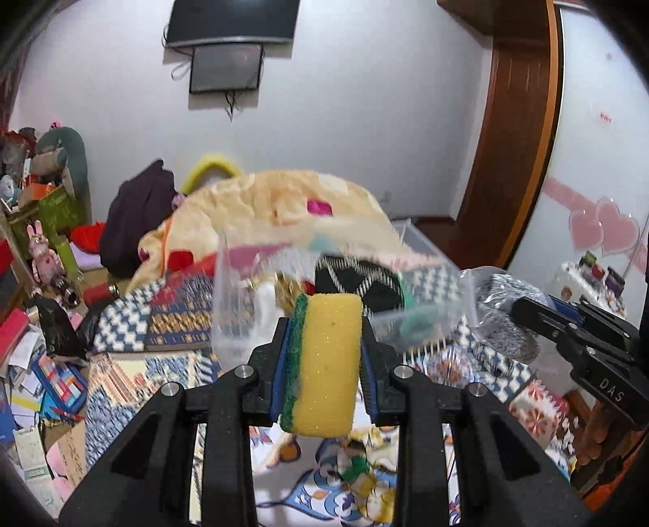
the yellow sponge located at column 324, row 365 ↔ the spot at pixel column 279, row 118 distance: 1549 millimetres
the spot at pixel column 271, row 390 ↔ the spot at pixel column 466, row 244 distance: 2449 millimetres
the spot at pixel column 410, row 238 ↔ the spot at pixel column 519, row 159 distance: 1973 millimetres
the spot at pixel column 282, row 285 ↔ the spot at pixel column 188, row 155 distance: 1449 millimetres
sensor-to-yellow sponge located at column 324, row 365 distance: 97 millimetres
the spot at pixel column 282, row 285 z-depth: 215 millimetres
